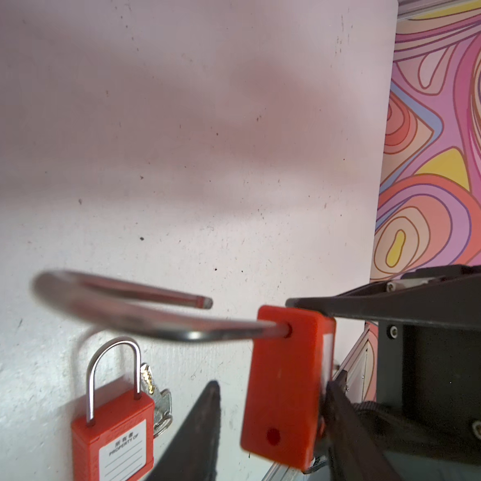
Say the shackle at 100,353 is blown rightward. Does it drift toward the middle or the edge of the image?
=> the middle
With x growing to the right, is centre_x minus the red padlock at 113,440's x less than zero?
=> no
If the photo were rotated a quarter turn clockwise, would the shackle at 100,353 end up nearer the top or bottom?
=> top
If the gripper is at the image centre, which way, right or left, must it move in the image to reach the red padlock at 113,440?
=> left
